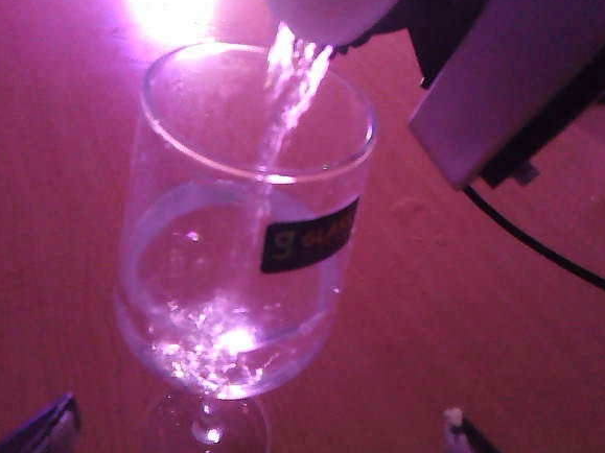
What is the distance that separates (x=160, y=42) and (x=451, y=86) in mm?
517

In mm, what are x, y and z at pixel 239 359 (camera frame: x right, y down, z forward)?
(-18, 39, 137)

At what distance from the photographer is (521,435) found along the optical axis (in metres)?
0.303

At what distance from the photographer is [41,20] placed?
541 millimetres

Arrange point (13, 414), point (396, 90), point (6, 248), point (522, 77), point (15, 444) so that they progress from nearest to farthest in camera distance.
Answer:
point (15, 444)
point (522, 77)
point (13, 414)
point (6, 248)
point (396, 90)

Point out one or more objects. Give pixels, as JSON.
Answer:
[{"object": "tall black thermos cup", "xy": [333, 2]}]

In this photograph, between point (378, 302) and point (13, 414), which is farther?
point (378, 302)

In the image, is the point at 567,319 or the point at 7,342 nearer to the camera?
the point at 7,342

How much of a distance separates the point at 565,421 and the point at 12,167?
0.450 m

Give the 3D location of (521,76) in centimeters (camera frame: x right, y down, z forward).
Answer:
(4.6, -3.2, 10.1)

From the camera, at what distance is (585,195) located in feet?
1.654

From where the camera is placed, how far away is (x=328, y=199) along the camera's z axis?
0.105 meters

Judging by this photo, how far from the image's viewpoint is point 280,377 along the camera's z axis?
0.148 meters

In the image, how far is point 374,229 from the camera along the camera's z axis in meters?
0.409

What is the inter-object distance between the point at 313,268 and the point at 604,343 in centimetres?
34.9

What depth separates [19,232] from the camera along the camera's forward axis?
34.3cm

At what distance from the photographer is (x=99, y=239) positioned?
13.81 inches

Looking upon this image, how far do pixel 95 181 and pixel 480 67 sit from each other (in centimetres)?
35.1
